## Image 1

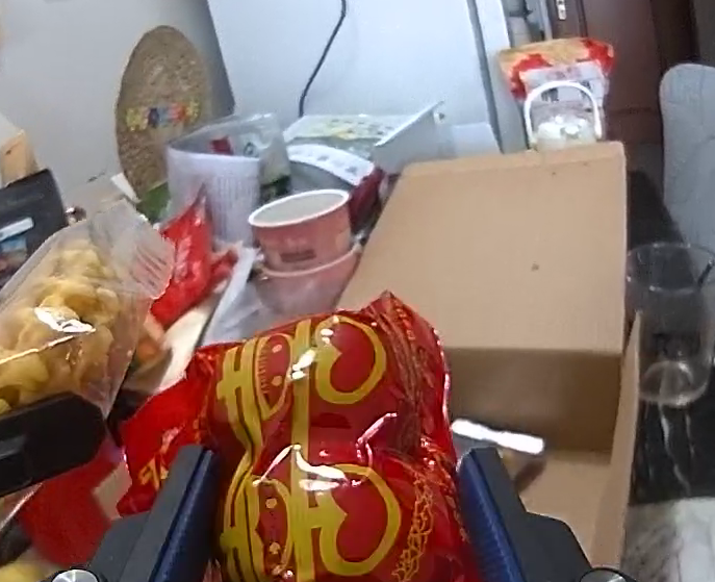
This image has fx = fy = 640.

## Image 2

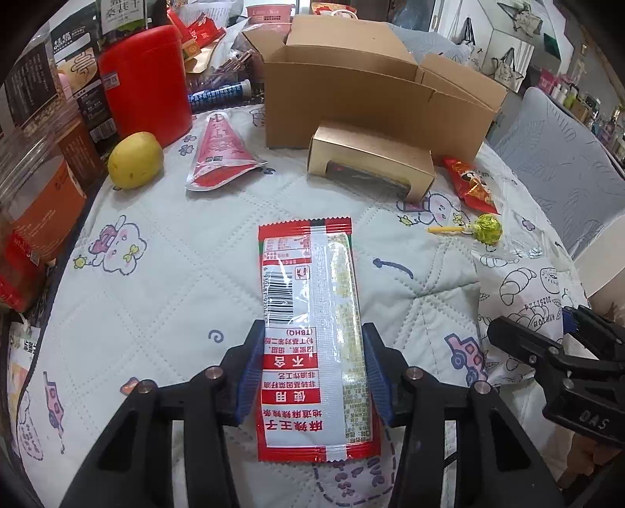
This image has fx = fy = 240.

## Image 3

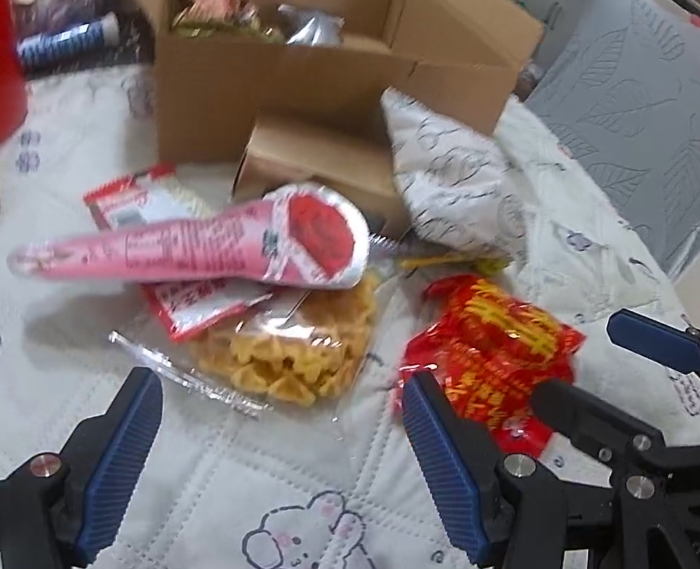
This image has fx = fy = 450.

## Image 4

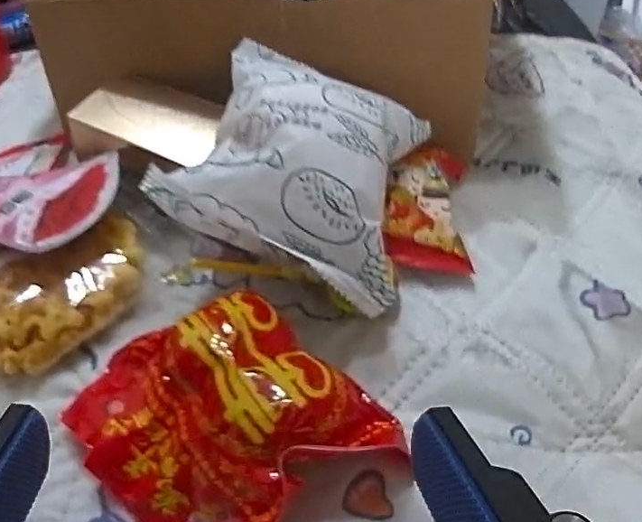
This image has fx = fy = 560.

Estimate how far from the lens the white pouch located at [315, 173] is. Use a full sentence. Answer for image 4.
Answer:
The white pouch located at [315, 173] sits 17.1 centimeters from the camera.
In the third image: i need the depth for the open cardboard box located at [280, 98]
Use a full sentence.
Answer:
The z-distance from the camera to the open cardboard box located at [280, 98] is 23.1 centimeters.
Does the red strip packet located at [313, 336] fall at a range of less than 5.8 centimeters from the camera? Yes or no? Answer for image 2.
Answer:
no
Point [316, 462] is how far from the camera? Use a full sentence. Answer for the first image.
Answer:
The camera is separated from point [316, 462] by 9.9 centimeters.
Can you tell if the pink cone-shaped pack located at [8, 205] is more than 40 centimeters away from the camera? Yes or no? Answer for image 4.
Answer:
no
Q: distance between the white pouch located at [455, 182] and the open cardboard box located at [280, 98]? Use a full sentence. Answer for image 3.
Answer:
The estimated distance from the open cardboard box located at [280, 98] to the white pouch located at [455, 182] is 10.6 centimeters.
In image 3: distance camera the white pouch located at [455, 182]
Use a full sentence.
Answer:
The white pouch located at [455, 182] sits 22.0 centimeters from the camera.
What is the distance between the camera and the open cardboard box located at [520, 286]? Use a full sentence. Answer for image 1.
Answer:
The z-distance from the camera to the open cardboard box located at [520, 286] is 46.6 centimeters.
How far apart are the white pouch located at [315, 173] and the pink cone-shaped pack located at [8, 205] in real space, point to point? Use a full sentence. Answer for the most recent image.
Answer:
Measured point to point, the white pouch located at [315, 173] and the pink cone-shaped pack located at [8, 205] are 12.5 centimeters apart.
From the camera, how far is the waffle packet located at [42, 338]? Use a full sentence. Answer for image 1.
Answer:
The waffle packet located at [42, 338] appears at a camera distance of 14.0 centimeters.
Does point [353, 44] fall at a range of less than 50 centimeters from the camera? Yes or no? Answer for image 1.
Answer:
no
